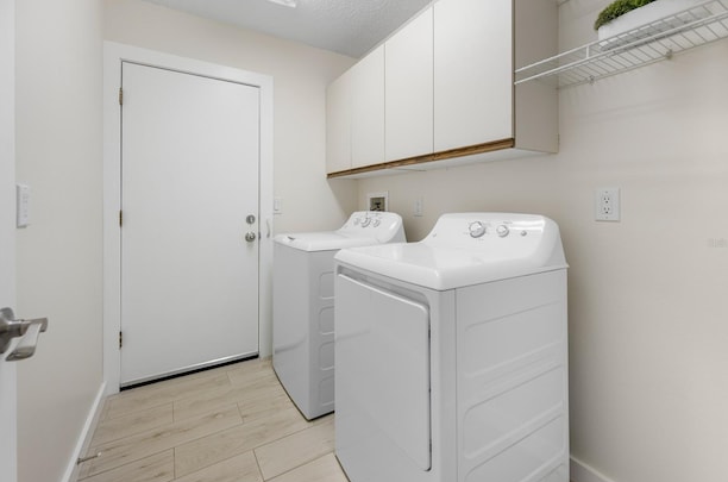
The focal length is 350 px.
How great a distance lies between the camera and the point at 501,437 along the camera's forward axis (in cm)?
109

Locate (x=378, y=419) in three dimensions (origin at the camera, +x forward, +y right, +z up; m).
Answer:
(1.20, 0.05, -0.61)

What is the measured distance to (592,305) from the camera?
1353 mm

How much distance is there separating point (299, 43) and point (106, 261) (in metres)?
1.95

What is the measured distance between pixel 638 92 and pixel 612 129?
13 cm

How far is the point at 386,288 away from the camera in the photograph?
118 centimetres

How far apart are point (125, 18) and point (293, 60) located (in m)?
1.02

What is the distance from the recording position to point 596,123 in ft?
4.29

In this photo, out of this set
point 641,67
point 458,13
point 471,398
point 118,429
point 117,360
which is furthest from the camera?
point 117,360

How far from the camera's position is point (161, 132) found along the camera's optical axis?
2186 millimetres

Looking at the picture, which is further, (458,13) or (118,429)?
(118,429)

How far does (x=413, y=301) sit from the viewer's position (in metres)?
1.04

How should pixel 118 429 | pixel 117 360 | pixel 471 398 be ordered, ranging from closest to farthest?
pixel 471 398, pixel 118 429, pixel 117 360

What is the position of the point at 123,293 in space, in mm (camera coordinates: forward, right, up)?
(2126, -1438, -314)

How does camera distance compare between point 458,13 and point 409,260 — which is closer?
point 409,260

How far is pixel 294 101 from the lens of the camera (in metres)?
2.62

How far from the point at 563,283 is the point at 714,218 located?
46 centimetres

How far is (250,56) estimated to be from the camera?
2.45 metres

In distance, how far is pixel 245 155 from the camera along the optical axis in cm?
244

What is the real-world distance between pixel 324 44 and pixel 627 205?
2.30 metres

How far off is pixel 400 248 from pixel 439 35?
3.21 ft

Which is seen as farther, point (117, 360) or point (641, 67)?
point (117, 360)

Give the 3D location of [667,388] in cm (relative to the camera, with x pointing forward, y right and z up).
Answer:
(116, 102, -50)
